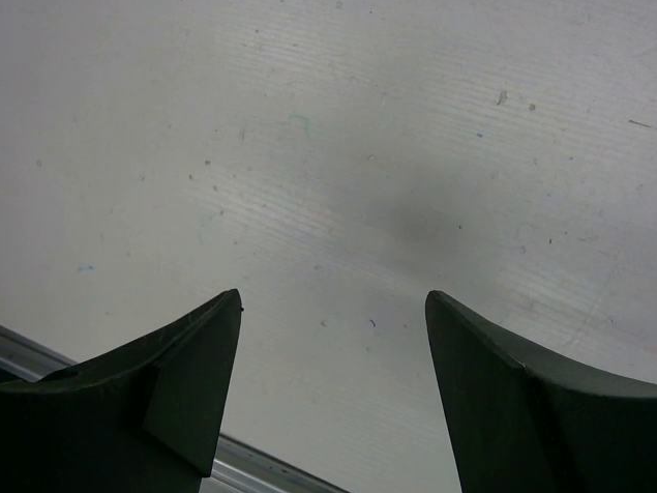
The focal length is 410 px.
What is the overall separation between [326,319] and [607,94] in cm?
18.8

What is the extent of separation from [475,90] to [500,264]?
0.091m

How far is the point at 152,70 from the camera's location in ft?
0.816

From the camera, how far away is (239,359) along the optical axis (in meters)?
0.279

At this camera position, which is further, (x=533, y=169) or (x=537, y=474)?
(x=533, y=169)

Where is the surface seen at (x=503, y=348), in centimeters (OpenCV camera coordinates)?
(3.9, 2.3, 8.9)

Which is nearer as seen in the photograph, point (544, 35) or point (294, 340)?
point (544, 35)

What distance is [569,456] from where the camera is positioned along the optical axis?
0.059 meters

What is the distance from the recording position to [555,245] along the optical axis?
0.208 metres

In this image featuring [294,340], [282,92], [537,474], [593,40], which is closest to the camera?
[537,474]

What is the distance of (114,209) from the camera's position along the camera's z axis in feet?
0.917

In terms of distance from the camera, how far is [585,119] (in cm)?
19.2

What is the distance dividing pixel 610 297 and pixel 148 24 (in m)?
0.301

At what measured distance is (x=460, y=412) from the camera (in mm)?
108

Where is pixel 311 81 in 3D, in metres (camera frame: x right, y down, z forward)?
(-0.009, -0.090, 0.224)

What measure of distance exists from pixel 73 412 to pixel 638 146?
0.773 feet

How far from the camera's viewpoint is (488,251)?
21.7 centimetres

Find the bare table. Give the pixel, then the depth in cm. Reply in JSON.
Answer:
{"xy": [307, 152], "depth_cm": 23.3}
